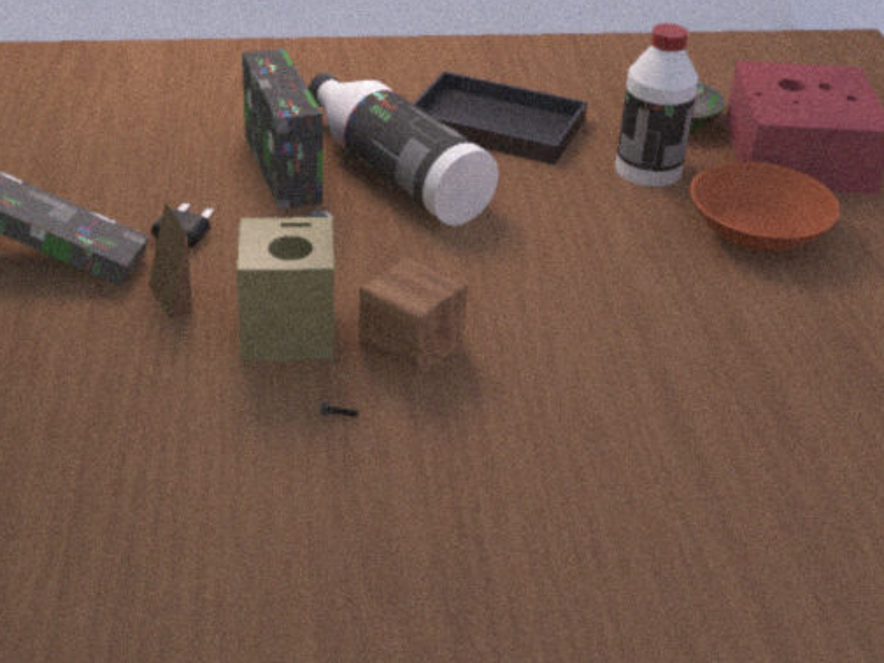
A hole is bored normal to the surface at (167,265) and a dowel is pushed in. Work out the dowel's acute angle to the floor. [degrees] 14
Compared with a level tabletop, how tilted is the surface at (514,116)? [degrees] 0
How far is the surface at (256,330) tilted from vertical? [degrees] 0
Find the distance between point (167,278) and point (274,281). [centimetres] 11.7
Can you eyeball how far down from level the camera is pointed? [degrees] 37
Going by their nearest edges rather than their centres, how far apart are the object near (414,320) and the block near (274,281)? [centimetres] 1.9
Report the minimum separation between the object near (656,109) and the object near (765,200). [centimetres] 3.5
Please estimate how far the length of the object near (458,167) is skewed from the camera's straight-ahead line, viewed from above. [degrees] 40
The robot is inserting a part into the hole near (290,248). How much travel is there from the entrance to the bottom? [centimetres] 1.7
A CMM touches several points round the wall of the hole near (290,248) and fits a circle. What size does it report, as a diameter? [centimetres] 3.2
